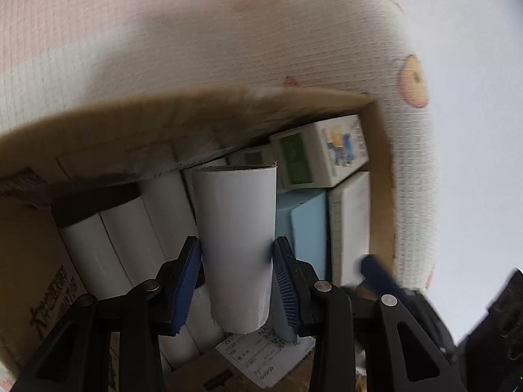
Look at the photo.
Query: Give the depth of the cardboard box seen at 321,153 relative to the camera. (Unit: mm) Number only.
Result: 158
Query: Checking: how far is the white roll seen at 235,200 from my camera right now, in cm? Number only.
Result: 10.3
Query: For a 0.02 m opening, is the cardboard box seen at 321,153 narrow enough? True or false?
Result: False
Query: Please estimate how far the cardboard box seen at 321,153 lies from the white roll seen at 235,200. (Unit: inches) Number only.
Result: 3.4
